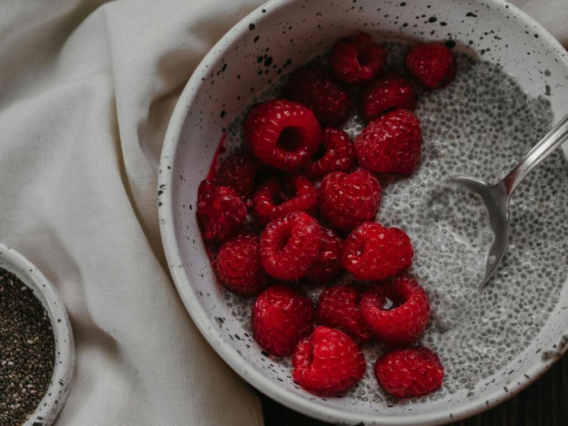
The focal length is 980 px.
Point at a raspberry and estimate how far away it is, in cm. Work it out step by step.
Position in the image: (376, 252)
Edge pixels: (341, 255), (411, 249)
Span in the image = √((411 − 341)² + (255 − 249)²) = 70 px
Real span ≈ 2.2 cm
Distance from the camera = focal length × real span ÷ span in the image = 980 × 2.2 ÷ 70 = 30.8 cm
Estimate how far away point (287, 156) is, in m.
0.315
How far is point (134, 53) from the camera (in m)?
0.322
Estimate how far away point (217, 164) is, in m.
0.324
